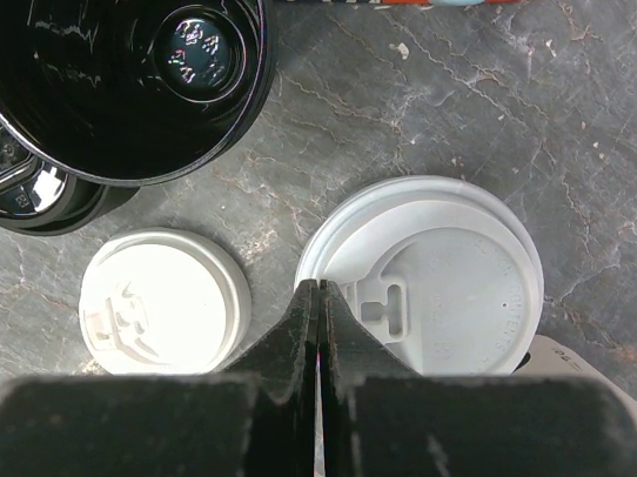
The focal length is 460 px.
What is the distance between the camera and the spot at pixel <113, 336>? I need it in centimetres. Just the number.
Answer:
25.1
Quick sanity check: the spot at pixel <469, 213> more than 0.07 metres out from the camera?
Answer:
yes
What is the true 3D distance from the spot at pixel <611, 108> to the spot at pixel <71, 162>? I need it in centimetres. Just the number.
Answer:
25.7
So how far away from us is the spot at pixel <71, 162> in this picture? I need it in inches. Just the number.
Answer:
5.5
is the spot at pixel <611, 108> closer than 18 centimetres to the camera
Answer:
no
